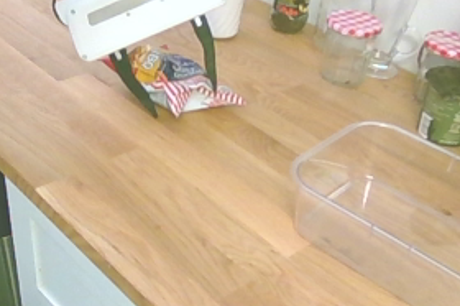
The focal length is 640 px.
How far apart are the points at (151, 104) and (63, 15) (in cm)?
15.4
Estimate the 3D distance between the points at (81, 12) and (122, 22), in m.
0.050
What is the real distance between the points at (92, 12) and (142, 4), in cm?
6.1
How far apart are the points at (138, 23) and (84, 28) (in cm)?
6.6
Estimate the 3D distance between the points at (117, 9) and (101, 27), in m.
0.030
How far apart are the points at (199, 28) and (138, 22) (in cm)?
7.6
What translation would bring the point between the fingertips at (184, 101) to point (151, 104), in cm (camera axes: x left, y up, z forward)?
4.2, -0.6, -1.3
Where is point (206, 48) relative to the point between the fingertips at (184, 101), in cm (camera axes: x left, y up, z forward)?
-2.9, 6.2, -3.6
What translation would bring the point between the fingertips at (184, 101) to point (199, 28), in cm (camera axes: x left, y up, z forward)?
-2.1, 8.4, -4.6
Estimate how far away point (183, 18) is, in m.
0.789
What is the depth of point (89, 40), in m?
0.788
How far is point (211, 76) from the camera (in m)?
0.827
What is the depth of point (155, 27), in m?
0.789
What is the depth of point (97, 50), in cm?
79.4
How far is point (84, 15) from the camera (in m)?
0.777
